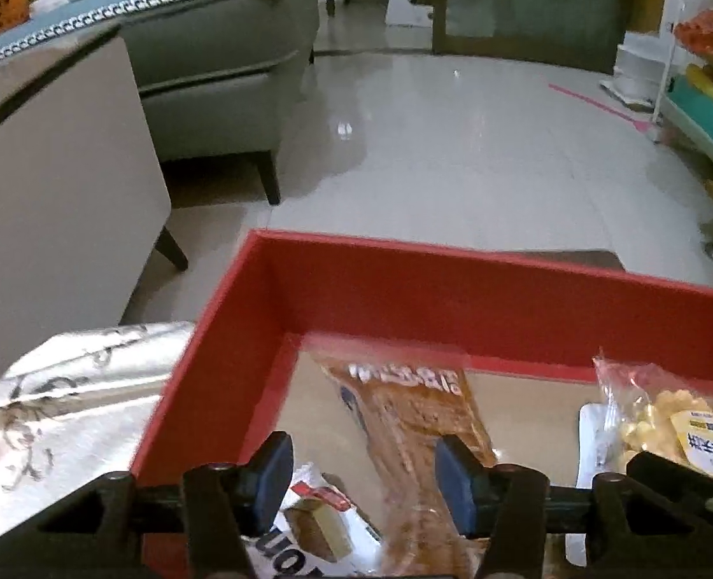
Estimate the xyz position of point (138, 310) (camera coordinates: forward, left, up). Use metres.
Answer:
(0.648, 0.321, -0.026)

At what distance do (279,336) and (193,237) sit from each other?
1.926 ft

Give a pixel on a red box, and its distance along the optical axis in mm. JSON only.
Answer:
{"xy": [521, 293], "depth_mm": 203}

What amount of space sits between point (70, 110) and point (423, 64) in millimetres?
1258

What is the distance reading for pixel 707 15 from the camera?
2.209 ft

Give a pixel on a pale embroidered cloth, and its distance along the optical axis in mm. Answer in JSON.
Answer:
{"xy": [30, 433], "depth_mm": 205}

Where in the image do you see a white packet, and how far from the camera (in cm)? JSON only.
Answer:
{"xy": [310, 541], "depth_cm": 15.5}

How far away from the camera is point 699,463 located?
138 millimetres

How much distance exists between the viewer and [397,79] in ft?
4.240

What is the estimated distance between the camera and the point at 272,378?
0.229m

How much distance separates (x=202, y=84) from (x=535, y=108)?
2.911ft

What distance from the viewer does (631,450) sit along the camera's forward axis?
0.154 m

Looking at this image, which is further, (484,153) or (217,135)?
(484,153)

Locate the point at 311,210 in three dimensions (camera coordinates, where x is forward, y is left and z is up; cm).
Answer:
(80.9, 7.7, 13.6)

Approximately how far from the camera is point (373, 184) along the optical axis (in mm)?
865

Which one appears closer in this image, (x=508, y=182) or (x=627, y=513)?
(x=627, y=513)

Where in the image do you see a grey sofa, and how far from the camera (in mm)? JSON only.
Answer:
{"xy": [228, 51], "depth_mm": 588}

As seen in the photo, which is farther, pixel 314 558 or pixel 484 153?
pixel 484 153

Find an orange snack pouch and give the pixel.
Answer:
(412,420)

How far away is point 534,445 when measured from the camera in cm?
20.0

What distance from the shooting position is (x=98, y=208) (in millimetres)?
447

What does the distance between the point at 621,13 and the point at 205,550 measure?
187.0 centimetres
